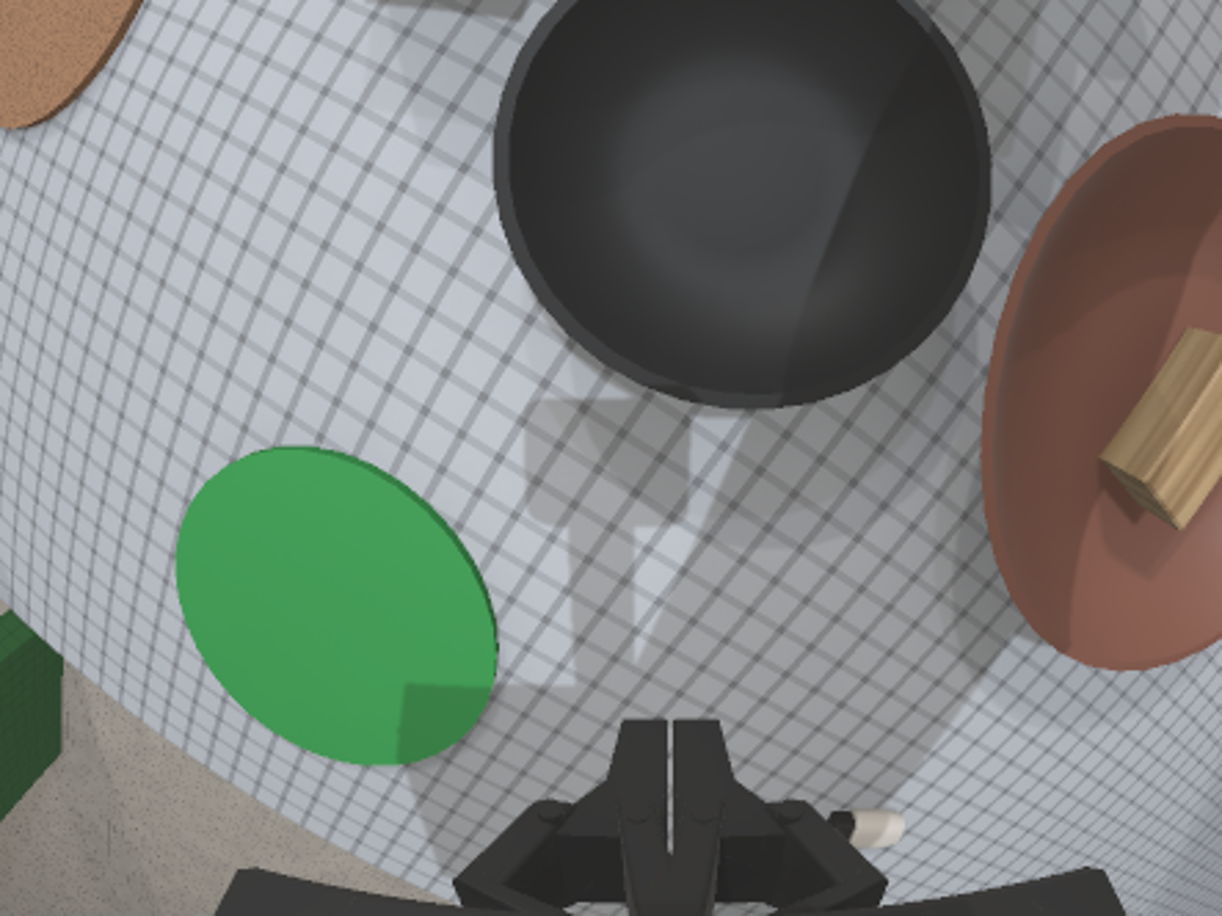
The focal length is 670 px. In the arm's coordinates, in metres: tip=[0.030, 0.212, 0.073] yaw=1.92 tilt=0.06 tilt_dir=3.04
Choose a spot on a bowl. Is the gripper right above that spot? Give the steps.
Bowl: pixel (743, 188)
Where the gripper would land: (666, 652)
Offset right in the picture ≈ 0.017 m
Offset up in the picture ≈ 0.114 m
Picture right, in the arm's axes = (cos(yaw), sin(yaw)) = (cos(1.92), sin(1.92)) = (-0.342, 0.940)
Picture up, in the arm's axes = (-sin(yaw), cos(yaw)) = (-0.940, -0.342)
Move = offset right × picture right + offset up × picture up = 0.017 × (-0.342, 0.940) + 0.114 × (-0.940, -0.342) = (-0.113, -0.023) m
Goal = tip + move = (0.030, 0.212) + (-0.113, -0.023) = (-0.083, 0.189) m
Length of the move = √((-0.113)² + (-0.023)²) = 0.115 m
Lined up (within 0.02 m)? 0.115 ≥ 0.02, so no
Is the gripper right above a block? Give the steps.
Block: pixel (1187, 426)
Where the gripper would land: (666, 652)
Offset right in the picture ≈ 0.127 m
Offset up in the picture ≈ 0.070 m
Picture right, in the arm's axes = (cos(yaw), sin(yaw)) = (cos(1.92), sin(1.92)) = (-0.342, 0.940)
Picture up, in the arm's axes = (-sin(yaw), cos(yaw)) = (-0.940, -0.342)
Move = offset right × picture right + offset up × picture up = 0.127 × (-0.342, 0.940) + 0.070 × (-0.940, -0.342) = (-0.109, 0.095) m
Goal = tip + move = (0.030, 0.212) + (-0.109, 0.095) = (-0.079, 0.307) m
Length of the move = √((-0.109)² + 0.095²) = 0.145 m
Lined up (within 0.02 m)? 0.145 ≥ 0.02, so no
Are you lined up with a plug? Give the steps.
Plug: pixel (870, 826)
Where the gripper would land: (666, 652)
Offset right in the picture ≈ 0.064 m
Offset up in the picture ≈ -0.066 m
Picture right, in the arm's axes = (cos(yaw), sin(yaw)) = (cos(1.92), sin(1.92)) = (-0.342, 0.940)
Picture up, in the arm's axes = (-sin(yaw), cos(yaw)) = (-0.940, -0.342)
Move = offset right × picture right + offset up × picture up = 0.064 × (-0.342, 0.940) + (-0.066) × (-0.940, -0.342) = (0.040, 0.083) m
Goal = tip + move = (0.030, 0.212) + (0.040, 0.083) = (0.070, 0.295) m
Length of the move = √(0.040² + 0.083²) = 0.092 m
Lined up (within 0.02 m)? 0.092 ≥ 0.02, so no
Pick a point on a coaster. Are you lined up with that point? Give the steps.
Coaster: pixel (337, 605)
Where the gripper would land: (666, 652)
Offset right in the picture ≈ -0.088 m
Offset up in the picture ≈ 0.015 m
Picture right, in the arm's axes = (cos(yaw), sin(yaw)) = (cos(1.92), sin(1.92)) = (-0.342, 0.940)
Picture up, in the arm's axes = (-sin(yaw), cos(yaw)) = (-0.940, -0.342)
Move = offset right × picture right + offset up × picture up = -0.088 × (-0.342, 0.940) + 0.015 × (-0.940, -0.342) = (0.016, -0.088) m
Goal = tip + move = (0.030, 0.212) + (0.016, -0.088) = (0.046, 0.124) m
Length of the move = √(0.016² + (-0.088)²) = 0.089 m
Lined up (within 0.02 m)? 0.089 ≥ 0.02, so no
